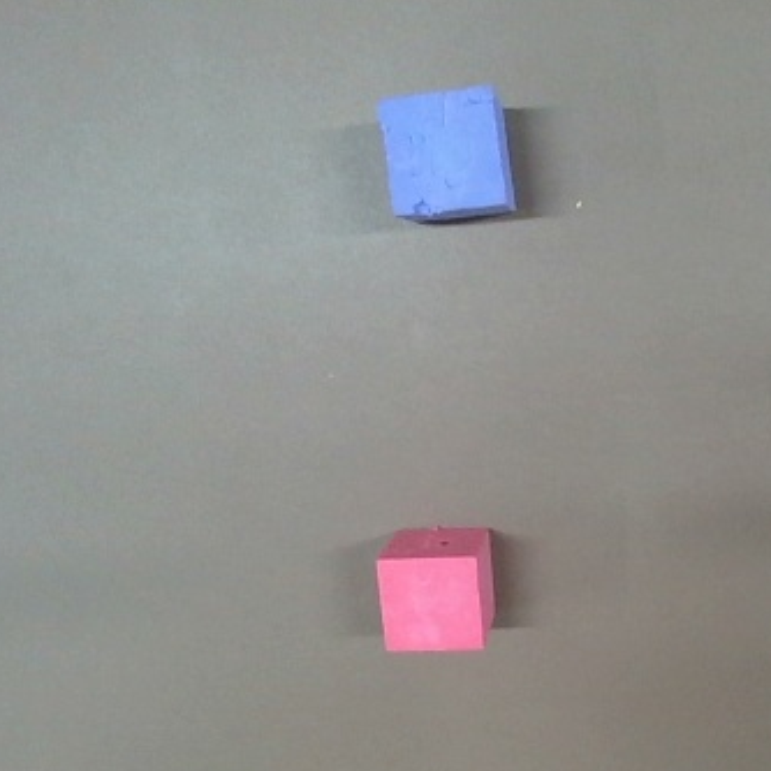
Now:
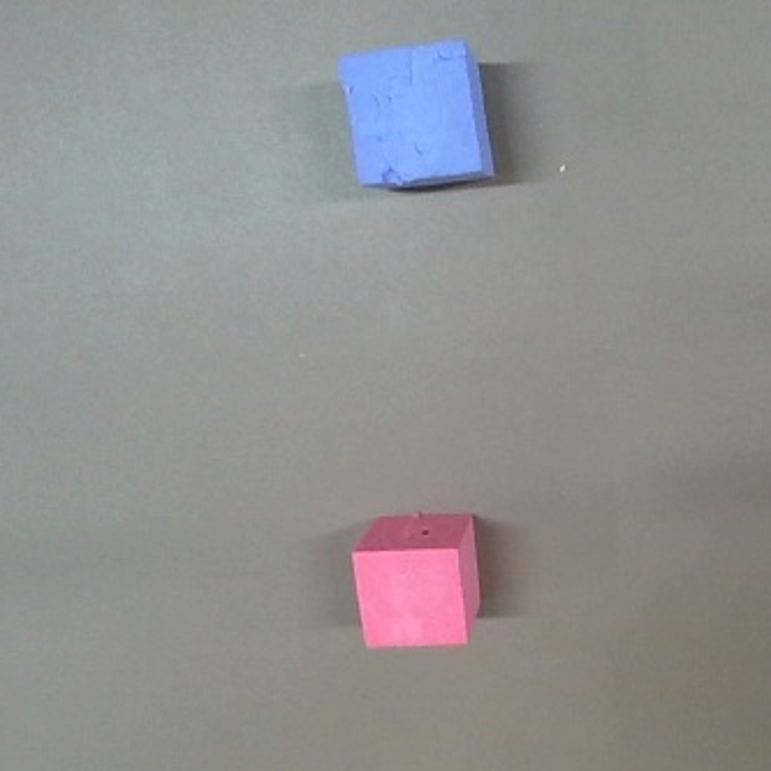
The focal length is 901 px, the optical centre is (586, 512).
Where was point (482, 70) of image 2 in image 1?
[507, 114]
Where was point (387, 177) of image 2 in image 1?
[419, 209]
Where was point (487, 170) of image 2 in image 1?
[510, 204]
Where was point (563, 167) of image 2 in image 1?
[580, 203]
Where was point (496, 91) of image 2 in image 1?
[519, 133]
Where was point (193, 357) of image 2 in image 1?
[229, 376]
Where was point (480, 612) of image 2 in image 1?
[495, 622]
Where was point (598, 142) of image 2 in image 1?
[612, 180]
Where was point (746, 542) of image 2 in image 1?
[749, 557]
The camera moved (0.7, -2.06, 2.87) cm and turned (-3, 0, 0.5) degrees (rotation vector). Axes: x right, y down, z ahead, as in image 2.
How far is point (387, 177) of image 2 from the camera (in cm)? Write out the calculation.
Same point in image 1: (419, 209)
Lens distortion: small
Without the rotation = (419, 209) rotated by (3, 0, -0.5) degrees = (413, 157)
Shift in x = 413 − 387 = 26 px
Pixels from centre = 413 − 586 = -173 px
Depth = (focal length × move right − pixels from centre × move ahead) / shift = (901 × 0.7 − (-173) × 2.87) / 26 = (630.7 − (-496.51)) / 26 = 1127.21 / 26 = 43.4 cm
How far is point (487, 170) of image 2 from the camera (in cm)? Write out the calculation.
Same point in image 1: (510, 204)
Lens distortion: small
Without the rotation = (510, 204) rotated by (3, 0, -0.5) degrees = (506, 151)
Shift in x = 506 − 487 = 19 px
Pixels from centre = 506 − 586 = -80 px
Depth = (focal length × move right − pixels from centre × move ahead) / shift = (901 × 0.7 − (-80) × 2.87) / 19 = (630.7 − (-229.6)) / 19 = 860.3 / 19 = 45.3 cm
